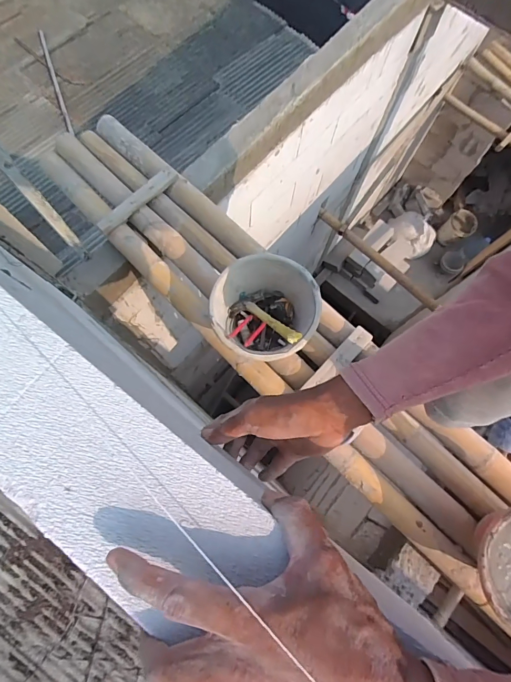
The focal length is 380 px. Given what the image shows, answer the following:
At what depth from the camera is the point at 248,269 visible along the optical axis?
90.3cm

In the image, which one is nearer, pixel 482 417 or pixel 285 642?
pixel 285 642

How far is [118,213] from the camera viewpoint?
1055 millimetres

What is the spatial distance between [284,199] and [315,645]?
178.0 cm

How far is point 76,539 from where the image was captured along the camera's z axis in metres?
0.243

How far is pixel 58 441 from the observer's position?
0.258 m

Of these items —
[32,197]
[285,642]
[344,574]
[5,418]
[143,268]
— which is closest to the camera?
[285,642]

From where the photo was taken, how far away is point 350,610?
0.208m

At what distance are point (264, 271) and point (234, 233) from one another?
223mm

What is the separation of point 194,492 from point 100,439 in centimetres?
7.3

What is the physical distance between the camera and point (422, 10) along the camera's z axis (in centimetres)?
143.1

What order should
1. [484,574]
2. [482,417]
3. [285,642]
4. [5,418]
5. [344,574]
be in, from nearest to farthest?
[285,642], [344,574], [5,418], [482,417], [484,574]

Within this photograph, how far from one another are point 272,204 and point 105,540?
5.428 ft

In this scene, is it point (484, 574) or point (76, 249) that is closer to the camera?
point (484, 574)

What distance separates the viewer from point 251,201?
5.023ft

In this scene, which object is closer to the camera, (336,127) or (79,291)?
(79,291)

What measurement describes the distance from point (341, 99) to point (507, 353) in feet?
5.137

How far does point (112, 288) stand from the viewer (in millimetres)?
1142

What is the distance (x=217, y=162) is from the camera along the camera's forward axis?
1204 millimetres

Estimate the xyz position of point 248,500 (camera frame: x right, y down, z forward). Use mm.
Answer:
(-4, 106, 253)

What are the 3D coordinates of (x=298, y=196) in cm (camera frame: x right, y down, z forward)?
(21.3, -71.6, 188.4)

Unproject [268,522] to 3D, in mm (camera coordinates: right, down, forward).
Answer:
(9, 119, 250)

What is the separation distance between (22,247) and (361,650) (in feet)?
3.210
